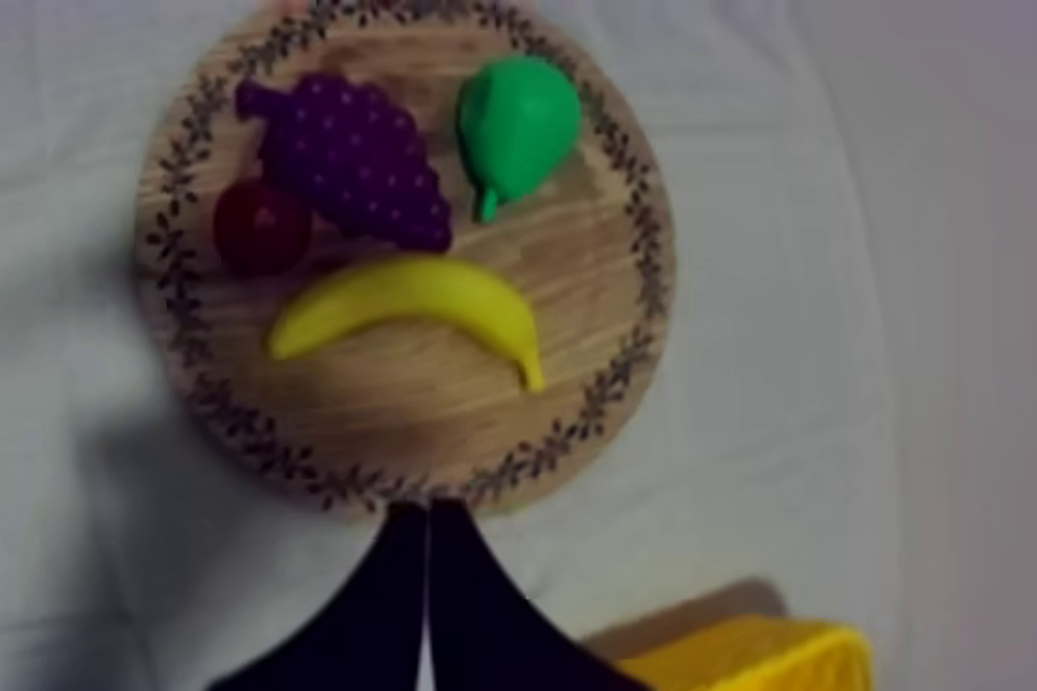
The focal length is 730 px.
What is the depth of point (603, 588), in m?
0.421
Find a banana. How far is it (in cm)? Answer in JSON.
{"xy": [412, 285], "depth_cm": 34.5}
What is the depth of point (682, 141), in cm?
45.0
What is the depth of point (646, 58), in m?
0.444
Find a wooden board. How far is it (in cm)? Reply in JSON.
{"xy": [390, 418], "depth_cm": 37.4}
